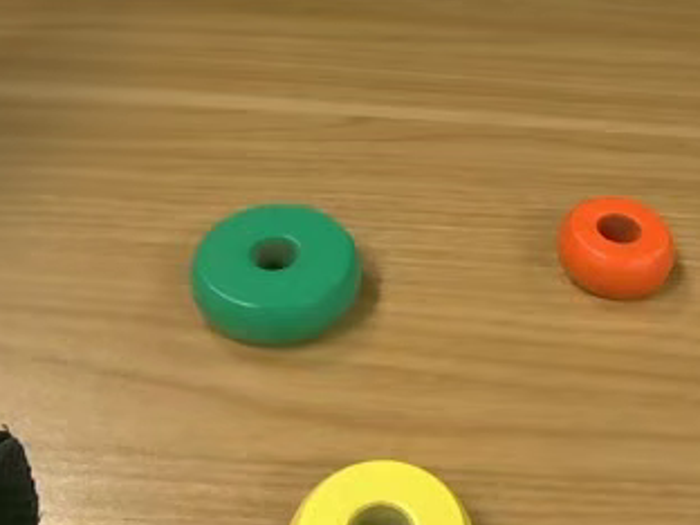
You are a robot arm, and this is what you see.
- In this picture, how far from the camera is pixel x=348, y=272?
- 30.6 centimeters.
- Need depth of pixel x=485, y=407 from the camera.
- 28.7 centimeters.
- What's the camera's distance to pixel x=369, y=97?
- 42.2 centimeters.
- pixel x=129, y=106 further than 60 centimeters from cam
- No.
